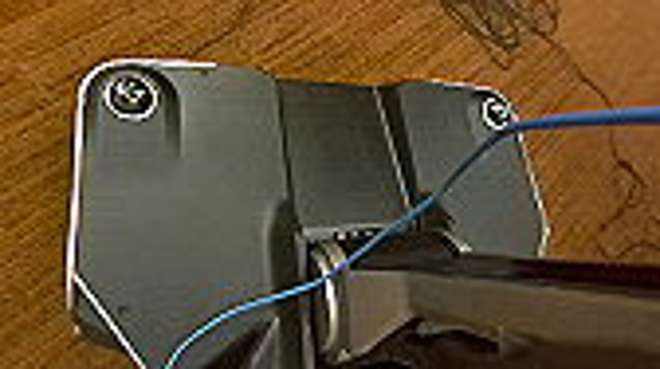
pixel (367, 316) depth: 31.5 cm
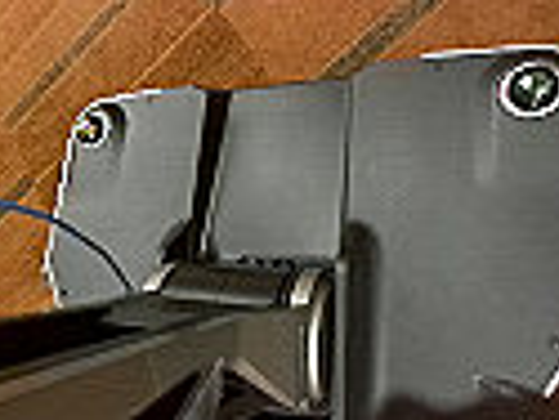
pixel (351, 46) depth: 73.8 cm
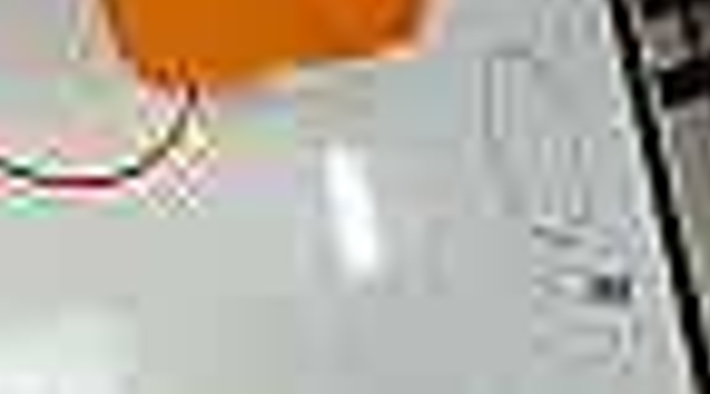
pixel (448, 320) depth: 40.2 cm
